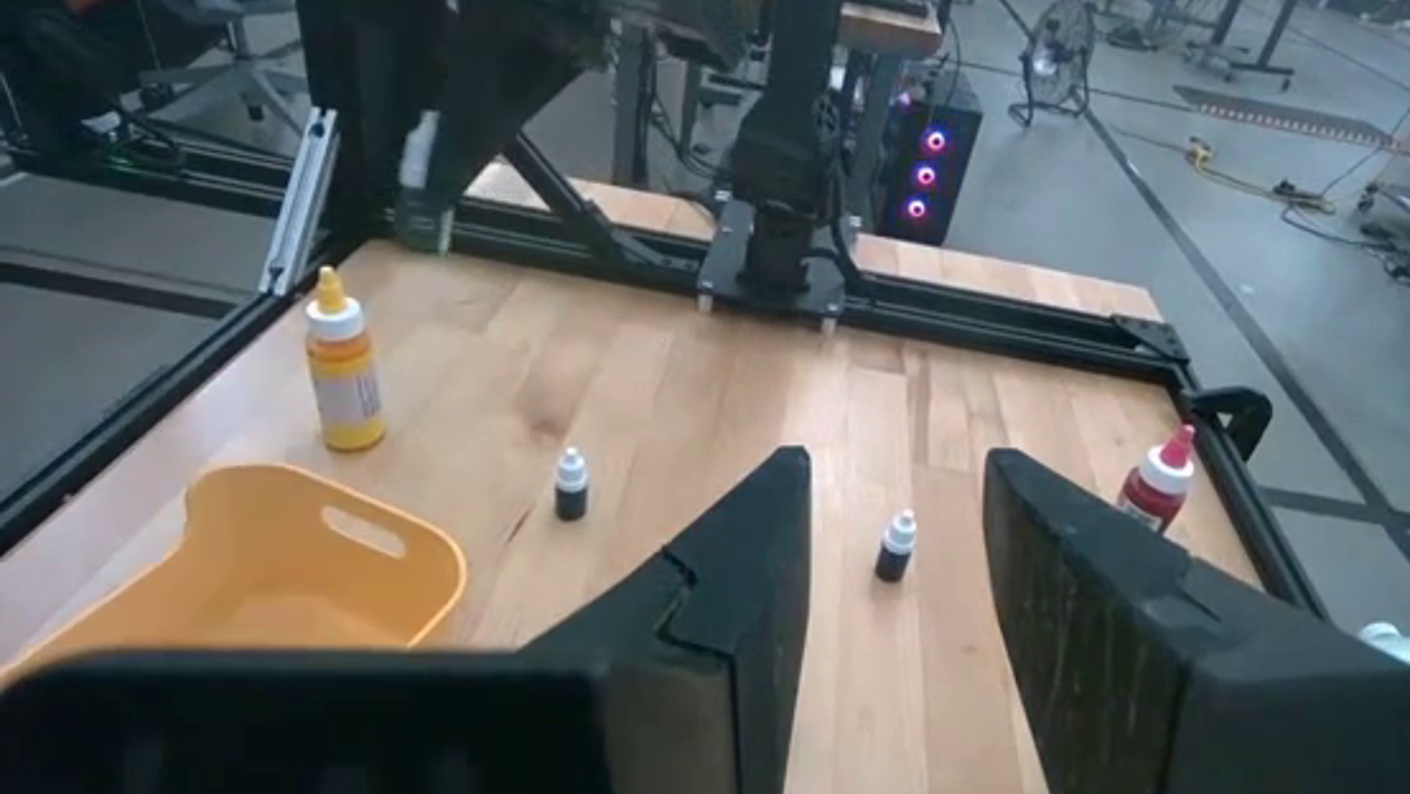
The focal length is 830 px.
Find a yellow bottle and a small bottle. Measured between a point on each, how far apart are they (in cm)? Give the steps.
Yellow bottle: at (337, 339), depth: about 46.2 cm
Small bottle: at (1151, 500), depth: about 49.2 cm
Difference across the image: about 47.9 cm
Depth difference = 49.2 - 46.2 = 3.0 cm
Total distance = sqrt(difference across the image^2 + depth difference^2) = sqrt(47.9^2 + 3.0^2) = 48.0 cm
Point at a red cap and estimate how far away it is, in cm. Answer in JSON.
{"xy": [1179, 449], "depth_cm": 48.8}
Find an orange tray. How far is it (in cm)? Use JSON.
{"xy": [301, 568], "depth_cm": 40.5}
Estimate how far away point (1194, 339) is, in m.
2.910
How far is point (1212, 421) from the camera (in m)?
0.684
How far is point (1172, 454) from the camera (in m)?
0.487
